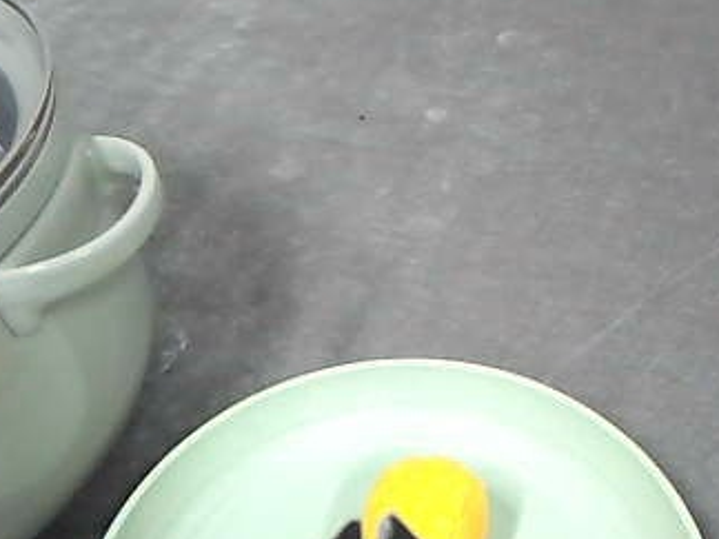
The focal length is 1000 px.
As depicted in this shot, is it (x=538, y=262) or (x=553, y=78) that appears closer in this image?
(x=538, y=262)

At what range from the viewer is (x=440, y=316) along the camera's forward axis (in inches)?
16.94

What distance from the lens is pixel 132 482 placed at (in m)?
0.38

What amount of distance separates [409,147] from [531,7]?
149 millimetres

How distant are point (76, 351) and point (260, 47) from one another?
0.33 meters

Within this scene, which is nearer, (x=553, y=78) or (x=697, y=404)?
(x=697, y=404)

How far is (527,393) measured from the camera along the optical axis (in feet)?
1.19

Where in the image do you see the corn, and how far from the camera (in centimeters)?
(424,511), 30.8 centimeters

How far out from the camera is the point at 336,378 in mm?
377

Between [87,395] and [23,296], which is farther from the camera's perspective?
[87,395]

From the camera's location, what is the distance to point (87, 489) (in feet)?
1.26

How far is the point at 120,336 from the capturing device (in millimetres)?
350

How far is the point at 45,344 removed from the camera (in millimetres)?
313

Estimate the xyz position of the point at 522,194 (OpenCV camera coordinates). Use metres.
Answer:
(0.079, -0.036, 0.485)

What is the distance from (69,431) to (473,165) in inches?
10.00

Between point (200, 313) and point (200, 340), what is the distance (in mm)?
17

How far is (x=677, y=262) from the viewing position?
0.44 meters

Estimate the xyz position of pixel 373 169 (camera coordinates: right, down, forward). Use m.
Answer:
(0.007, -0.051, 0.514)
